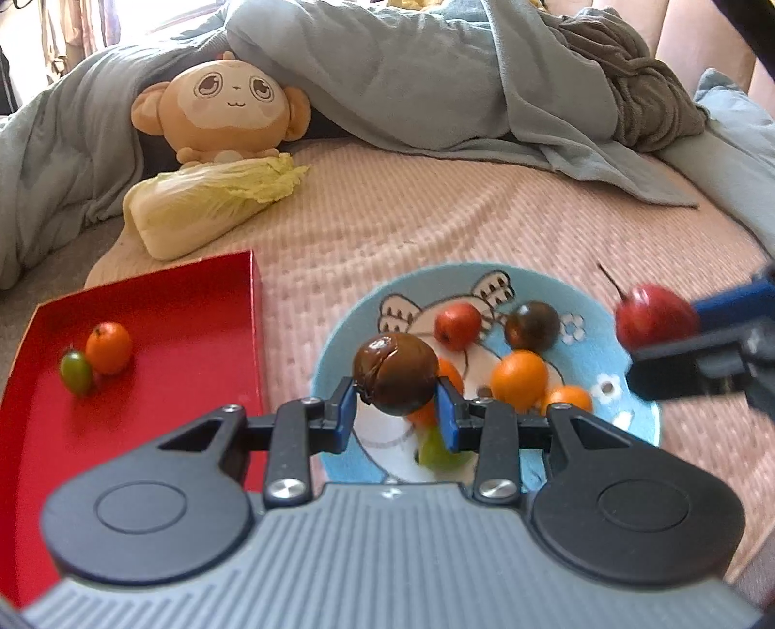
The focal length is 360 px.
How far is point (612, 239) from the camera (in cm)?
31.4
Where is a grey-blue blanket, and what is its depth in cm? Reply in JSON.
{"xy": [412, 72], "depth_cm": 40.5}
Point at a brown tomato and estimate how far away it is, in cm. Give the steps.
Pixel: (395, 372)
Endpoints: (352, 367), (437, 379)
Span in pixels = sqrt((437 - 352)^2 + (379 - 367)^2) = 86 px
Physical span: about 3.6 cm
Distance from the camera = focal length * physical span / span in pixels = 360 * 3.6 / 86 = 15.1 cm
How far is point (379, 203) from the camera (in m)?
0.358
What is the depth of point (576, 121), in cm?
41.9
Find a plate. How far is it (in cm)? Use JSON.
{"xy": [338, 333], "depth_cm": 21.1}
